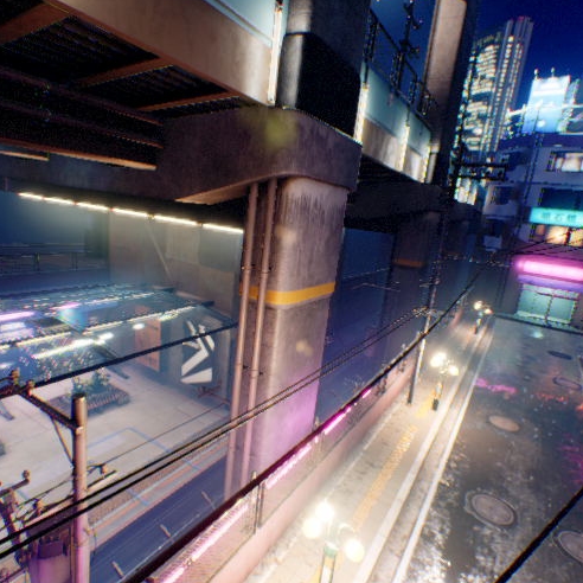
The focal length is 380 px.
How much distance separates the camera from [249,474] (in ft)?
36.0

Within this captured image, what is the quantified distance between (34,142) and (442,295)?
3219 cm

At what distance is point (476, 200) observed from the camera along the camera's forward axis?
41.4 metres

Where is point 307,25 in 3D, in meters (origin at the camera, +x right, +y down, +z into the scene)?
(0.35, -5.74, 8.32)

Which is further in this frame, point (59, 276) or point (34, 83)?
point (59, 276)

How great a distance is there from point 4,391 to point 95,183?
7.29 metres

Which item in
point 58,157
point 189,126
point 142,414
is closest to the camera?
point 189,126

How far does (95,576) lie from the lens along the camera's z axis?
14159 mm

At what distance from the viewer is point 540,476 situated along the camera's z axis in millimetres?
11917

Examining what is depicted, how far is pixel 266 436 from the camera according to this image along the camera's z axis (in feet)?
34.6

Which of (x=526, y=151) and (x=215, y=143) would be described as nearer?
(x=215, y=143)

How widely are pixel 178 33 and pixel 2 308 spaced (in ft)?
64.4

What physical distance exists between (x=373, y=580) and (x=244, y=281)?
23.7ft

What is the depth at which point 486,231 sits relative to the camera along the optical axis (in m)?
37.4

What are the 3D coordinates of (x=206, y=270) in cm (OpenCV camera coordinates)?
(-533, -129, 2398)

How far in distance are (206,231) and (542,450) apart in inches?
783

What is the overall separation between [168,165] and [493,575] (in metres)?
12.6

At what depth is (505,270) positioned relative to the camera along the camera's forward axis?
3490cm

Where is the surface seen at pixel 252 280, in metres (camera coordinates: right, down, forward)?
(-1.00, -0.28, 9.87)

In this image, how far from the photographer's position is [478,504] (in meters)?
10.4

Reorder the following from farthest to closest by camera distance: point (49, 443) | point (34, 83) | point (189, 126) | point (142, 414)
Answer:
point (142, 414) → point (49, 443) → point (189, 126) → point (34, 83)

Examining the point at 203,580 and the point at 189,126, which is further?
the point at 189,126

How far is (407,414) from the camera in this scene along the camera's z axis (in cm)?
1451
